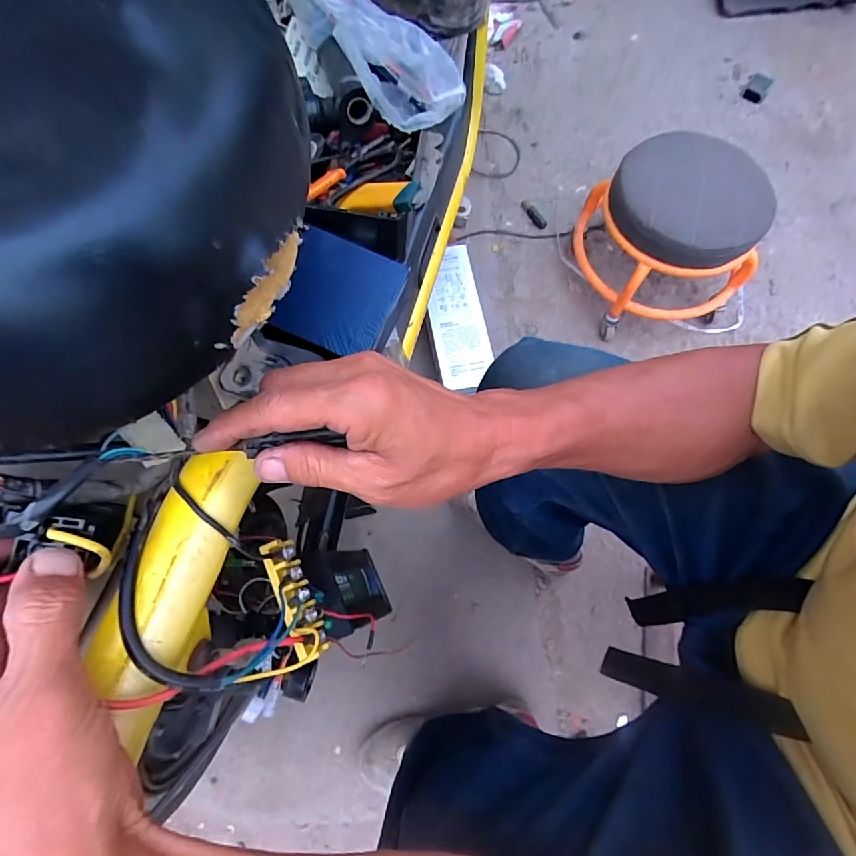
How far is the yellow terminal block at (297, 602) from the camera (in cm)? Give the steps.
Edges: (277, 539), (315, 658)
True span ≈ 8.8 cm
Apparent span = √((315 − 277)² + (658 − 539)²) = 125 px
Focal length ≈ 460 px
Distance from the camera = focal length × true span ÷ apparent span = 460 × 8.8 ÷ 125 = 32.4 cm
